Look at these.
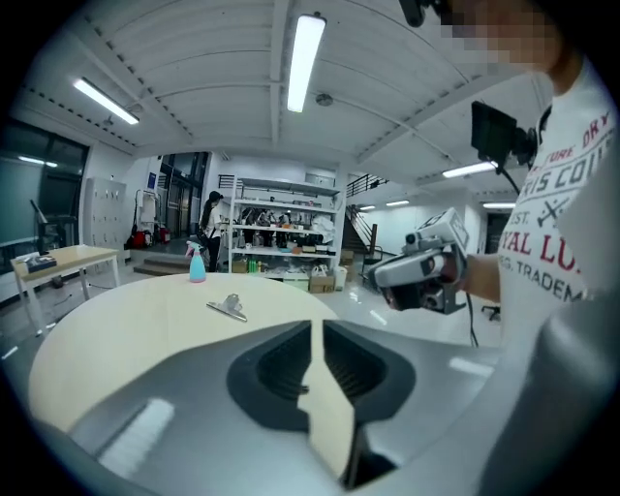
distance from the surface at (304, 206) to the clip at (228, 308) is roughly 220 cm
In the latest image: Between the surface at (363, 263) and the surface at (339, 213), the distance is 118 cm.
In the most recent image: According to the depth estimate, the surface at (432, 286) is 20 cm from the camera.
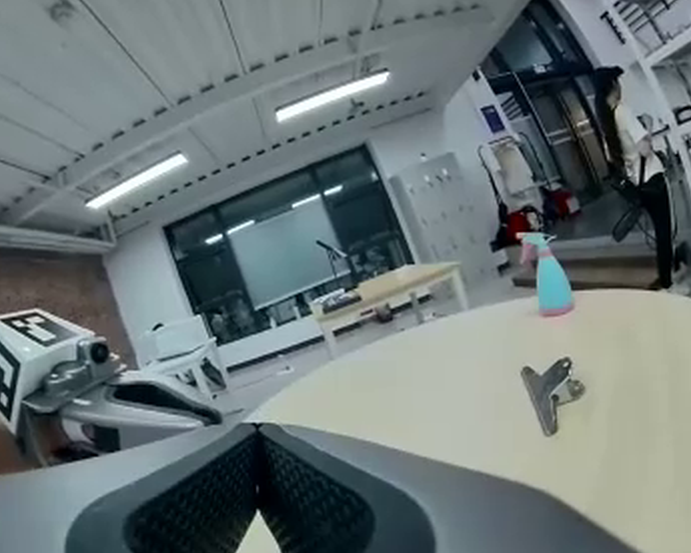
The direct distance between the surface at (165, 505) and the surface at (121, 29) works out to 225 cm.
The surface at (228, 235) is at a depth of 396 cm.
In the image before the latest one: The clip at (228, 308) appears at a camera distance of 42 cm.
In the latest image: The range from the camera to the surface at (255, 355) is 410 cm.
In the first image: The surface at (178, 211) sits 409 cm from the camera.
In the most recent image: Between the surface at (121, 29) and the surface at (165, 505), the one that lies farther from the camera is the surface at (121, 29).
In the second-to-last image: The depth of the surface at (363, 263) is 305 cm.
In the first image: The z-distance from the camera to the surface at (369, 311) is 195 cm.
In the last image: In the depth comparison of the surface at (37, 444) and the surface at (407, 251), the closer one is the surface at (37, 444).
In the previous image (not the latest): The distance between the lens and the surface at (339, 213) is 287 cm.
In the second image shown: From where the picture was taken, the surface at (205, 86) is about 208 cm away.
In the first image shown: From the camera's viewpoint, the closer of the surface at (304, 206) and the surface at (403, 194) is the surface at (304, 206).
